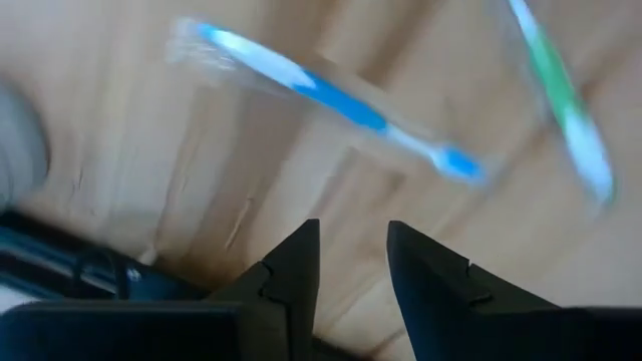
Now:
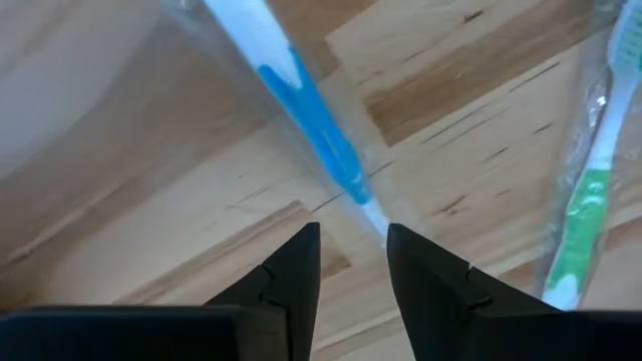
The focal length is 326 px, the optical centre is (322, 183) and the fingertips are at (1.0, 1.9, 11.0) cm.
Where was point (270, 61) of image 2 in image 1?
[292, 79]
